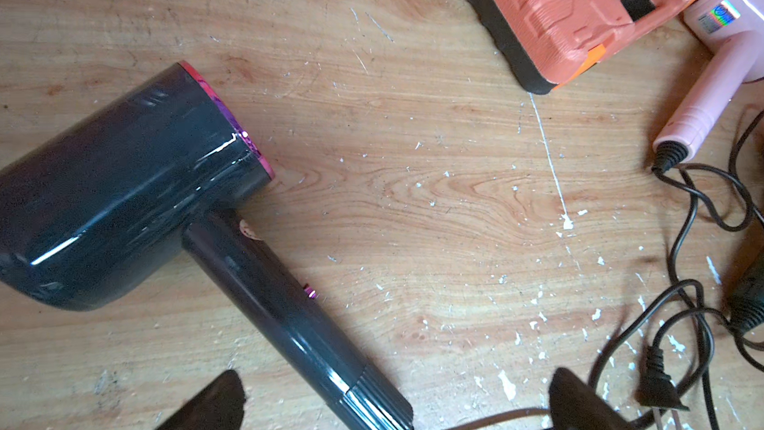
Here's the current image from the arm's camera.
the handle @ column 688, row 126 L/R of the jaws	right
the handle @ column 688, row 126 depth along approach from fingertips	23 cm
